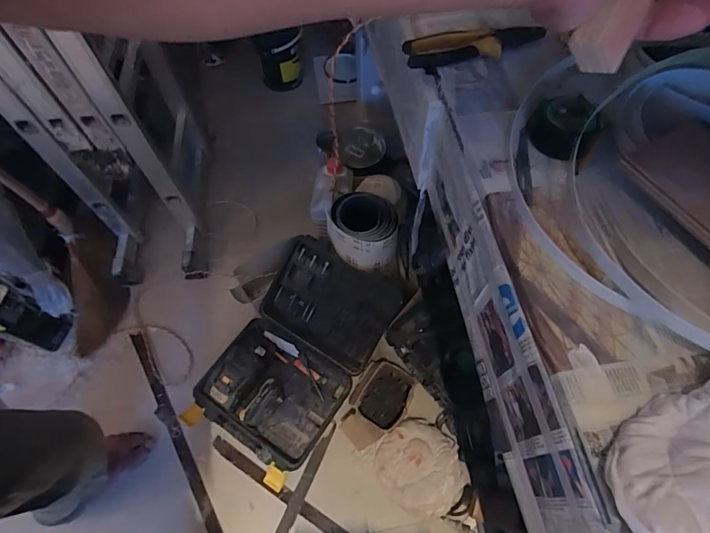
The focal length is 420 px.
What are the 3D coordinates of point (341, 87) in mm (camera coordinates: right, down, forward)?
(-49, -719, 1669)

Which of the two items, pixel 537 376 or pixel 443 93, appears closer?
pixel 537 376

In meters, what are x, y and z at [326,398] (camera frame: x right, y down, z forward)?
(-0.070, 0.333, 1.066)

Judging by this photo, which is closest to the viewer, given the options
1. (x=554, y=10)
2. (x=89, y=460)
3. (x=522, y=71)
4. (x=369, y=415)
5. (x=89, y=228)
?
(x=554, y=10)

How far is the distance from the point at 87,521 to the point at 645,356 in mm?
1149

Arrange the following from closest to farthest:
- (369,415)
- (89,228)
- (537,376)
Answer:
1. (537,376)
2. (369,415)
3. (89,228)

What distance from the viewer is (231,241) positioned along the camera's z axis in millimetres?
1340

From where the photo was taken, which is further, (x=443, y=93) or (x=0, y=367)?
(x=0, y=367)

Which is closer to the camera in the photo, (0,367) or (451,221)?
(451,221)

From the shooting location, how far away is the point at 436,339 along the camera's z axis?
42.16 inches

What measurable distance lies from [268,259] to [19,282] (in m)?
0.586

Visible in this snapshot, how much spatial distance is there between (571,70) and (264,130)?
4.135 feet

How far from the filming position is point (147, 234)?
52.18 inches

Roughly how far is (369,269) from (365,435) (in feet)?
1.314

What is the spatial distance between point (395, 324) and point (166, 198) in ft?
2.356

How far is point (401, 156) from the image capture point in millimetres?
1301

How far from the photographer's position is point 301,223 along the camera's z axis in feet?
4.293

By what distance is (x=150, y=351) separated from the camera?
117.3cm

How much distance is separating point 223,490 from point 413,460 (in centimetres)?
45.2

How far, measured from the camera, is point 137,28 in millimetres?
201

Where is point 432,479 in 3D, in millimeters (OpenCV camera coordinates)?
(175, 477, 935)

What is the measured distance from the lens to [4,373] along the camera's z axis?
1165 mm

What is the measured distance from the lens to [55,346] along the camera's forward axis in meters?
1.171
